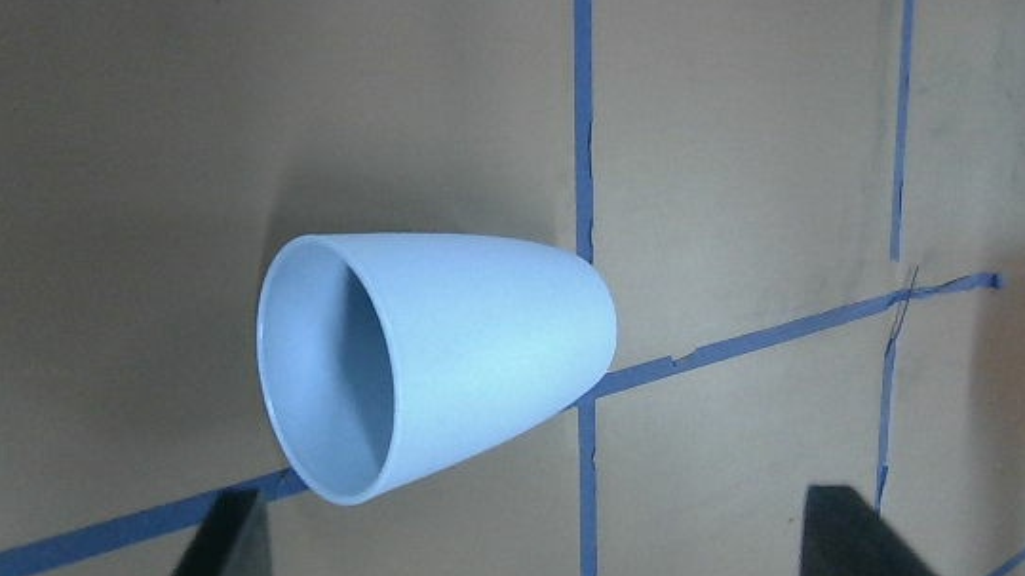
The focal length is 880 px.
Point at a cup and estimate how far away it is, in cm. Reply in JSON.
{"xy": [413, 348], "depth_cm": 23.0}
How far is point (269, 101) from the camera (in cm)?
25.8
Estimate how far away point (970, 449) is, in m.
0.615
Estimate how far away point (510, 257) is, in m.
0.277
